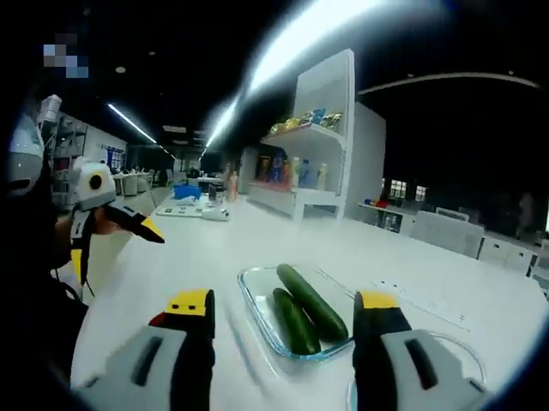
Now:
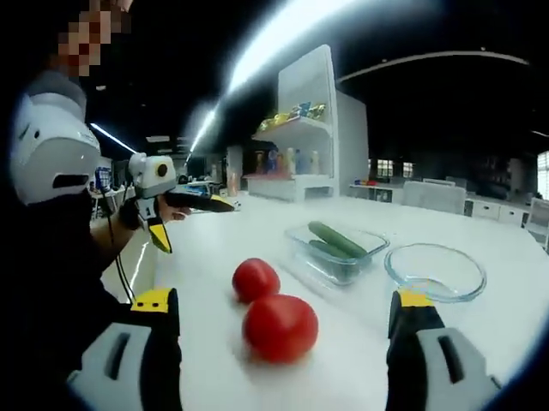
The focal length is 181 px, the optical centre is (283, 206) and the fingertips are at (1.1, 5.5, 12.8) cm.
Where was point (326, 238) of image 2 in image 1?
[293, 291]
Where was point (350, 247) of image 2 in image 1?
[320, 313]
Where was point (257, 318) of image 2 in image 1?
out of view
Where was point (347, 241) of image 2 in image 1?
[319, 301]
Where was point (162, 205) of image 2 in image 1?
[102, 218]
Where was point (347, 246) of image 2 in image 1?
[317, 310]
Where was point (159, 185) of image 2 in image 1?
[93, 198]
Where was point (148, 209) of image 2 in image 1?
[79, 225]
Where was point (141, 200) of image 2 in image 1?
[77, 213]
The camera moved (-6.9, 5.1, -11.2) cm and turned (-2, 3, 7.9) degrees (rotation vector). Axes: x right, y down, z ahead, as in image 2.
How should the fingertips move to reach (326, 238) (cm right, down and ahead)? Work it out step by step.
In image 1: (293, 291)
Lens distortion: too large to triangulate
Depth ≈ 36.8 cm
Right of the camera ≈ 8.9 cm
Down from the camera ≈ 6.7 cm
From the fingertips = (right, down, depth) - fingertips = (8.9, 6.7, 36.8) - (1.1, 5.5, 12.8) = (7.8, 1.2, 24.0) cm
If I closed now, would that point be between the fingertips? no
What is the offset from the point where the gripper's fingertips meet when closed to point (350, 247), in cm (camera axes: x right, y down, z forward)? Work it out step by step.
In image 1: (320, 313)
Lens distortion: too large to triangulate
Depth ≈ 32.5 cm
Right of the camera ≈ 12.8 cm
Down from the camera ≈ 8.0 cm
From the fingertips = (right, down, depth) - fingertips = (12.8, 8.0, 32.5) - (1.1, 5.5, 12.8) = (11.7, 2.5, 19.7) cm
If I closed now, would that point be between the fingertips? no
